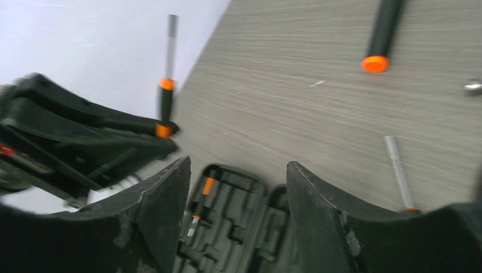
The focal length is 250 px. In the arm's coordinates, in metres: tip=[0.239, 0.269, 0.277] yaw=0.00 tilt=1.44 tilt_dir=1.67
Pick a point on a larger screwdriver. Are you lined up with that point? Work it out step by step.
Larger screwdriver: pixel (166, 87)
Where the gripper would land, going straight down: (355, 228)
Offset right in the image ≈ -0.046 m
Offset up in the image ≈ 0.064 m
Image right, in the arm's axes = (cos(yaw), sin(yaw)) = (cos(0.00), sin(0.00)) = (1.000, 0.000)
Image up, in the arm's axes = (-sin(yaw), cos(yaw)) = (0.000, 1.000)
Move = offset right × image right + offset up × image up = -0.046 × (1.000, 0.000) + 0.064 × (0.000, 1.000) = (-0.046, 0.064) m
Target = tip + move = (0.239, 0.269) + (-0.046, 0.064) = (0.193, 0.333) m
Length of the move = √((-0.046)² + 0.064²) = 0.079 m
Lined up (within 0.02 m)? 0.079 ≥ 0.02, so no
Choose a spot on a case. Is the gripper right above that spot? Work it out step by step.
Case: pixel (241, 240)
Where the gripper would land, going straight down: (355, 228)
Offset right in the image ≈ -0.175 m
Offset up in the image ≈ -0.005 m
Image right, in the arm's axes = (cos(yaw), sin(yaw)) = (cos(0.00), sin(0.00)) = (1.000, 0.000)
Image up, in the arm's axes = (-sin(yaw), cos(yaw)) = (0.000, 1.000)
Move = offset right × image right + offset up × image up = -0.175 × (1.000, 0.000) + (-0.005) × (0.000, 1.000) = (-0.175, -0.005) m
Target = tip + move = (0.239, 0.269) + (-0.175, -0.005) = (0.064, 0.264) m
Length of the move = √((-0.175)² + (-0.005)²) = 0.175 m
Lined up (within 0.02 m)? 0.175 ≥ 0.02, so no
